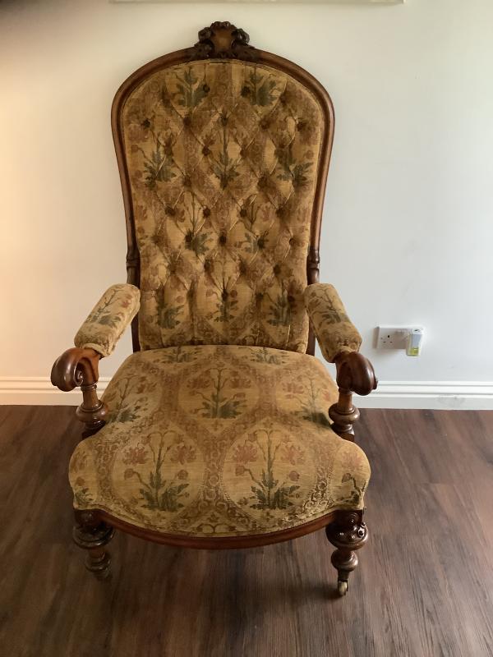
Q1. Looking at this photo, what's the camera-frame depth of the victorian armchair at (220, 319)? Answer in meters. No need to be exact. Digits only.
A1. 2.03

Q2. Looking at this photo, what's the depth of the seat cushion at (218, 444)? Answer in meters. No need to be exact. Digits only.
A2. 1.69

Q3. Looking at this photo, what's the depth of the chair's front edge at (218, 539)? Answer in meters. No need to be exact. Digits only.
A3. 1.70

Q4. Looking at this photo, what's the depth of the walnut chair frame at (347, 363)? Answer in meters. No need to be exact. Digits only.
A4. 1.64

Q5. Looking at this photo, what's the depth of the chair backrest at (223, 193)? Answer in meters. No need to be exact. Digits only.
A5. 1.97

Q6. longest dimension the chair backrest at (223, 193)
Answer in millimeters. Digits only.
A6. 785

